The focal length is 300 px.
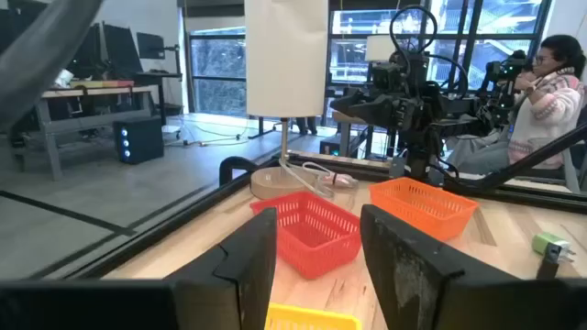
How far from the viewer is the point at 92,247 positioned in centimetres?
193.3

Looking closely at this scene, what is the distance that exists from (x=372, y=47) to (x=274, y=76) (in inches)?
88.91

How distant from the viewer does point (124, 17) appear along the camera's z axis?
12.699 feet

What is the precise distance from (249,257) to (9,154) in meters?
4.360

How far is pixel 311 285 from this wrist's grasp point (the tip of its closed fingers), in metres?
0.293

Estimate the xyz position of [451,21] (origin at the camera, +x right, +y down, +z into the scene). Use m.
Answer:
(1.768, -1.657, 3.330)

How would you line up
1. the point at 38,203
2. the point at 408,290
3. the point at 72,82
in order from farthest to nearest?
the point at 72,82 → the point at 38,203 → the point at 408,290

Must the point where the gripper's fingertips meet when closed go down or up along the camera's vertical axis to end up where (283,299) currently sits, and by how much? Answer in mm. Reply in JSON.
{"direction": "down", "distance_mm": 136}

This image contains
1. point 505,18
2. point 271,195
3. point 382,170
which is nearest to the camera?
point 271,195

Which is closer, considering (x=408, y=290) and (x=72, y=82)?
(x=408, y=290)

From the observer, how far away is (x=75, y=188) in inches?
112.69

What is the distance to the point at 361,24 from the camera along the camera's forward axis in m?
3.692

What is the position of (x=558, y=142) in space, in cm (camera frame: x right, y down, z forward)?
(51.7, -5.0, 57.8)

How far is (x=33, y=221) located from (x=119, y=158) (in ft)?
5.104

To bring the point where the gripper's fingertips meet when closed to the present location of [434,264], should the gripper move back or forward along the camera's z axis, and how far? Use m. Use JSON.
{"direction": "back", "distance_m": 0.046}

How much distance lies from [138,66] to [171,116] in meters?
1.349

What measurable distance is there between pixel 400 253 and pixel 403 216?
433mm

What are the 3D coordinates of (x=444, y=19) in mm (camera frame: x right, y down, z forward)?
(1688, -1680, 3335)

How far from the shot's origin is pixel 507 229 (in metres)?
0.524

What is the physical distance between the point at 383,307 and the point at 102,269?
0.405 metres

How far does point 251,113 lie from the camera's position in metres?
0.578

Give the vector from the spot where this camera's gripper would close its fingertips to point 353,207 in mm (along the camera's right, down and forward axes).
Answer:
(106, 61, 484)

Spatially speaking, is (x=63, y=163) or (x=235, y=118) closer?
(x=63, y=163)

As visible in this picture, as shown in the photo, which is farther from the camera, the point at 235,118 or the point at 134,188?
the point at 235,118

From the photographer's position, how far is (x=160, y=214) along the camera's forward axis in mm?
2423

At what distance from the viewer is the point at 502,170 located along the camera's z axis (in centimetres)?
64.1

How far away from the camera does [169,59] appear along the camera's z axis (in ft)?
14.728
